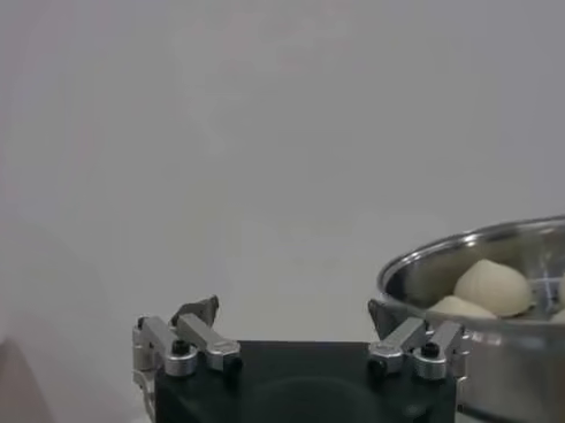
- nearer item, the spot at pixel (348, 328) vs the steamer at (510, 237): the steamer at (510, 237)
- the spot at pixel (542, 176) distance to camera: 67 centimetres
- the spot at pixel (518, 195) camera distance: 67 centimetres
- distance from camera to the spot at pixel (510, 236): 45 centimetres
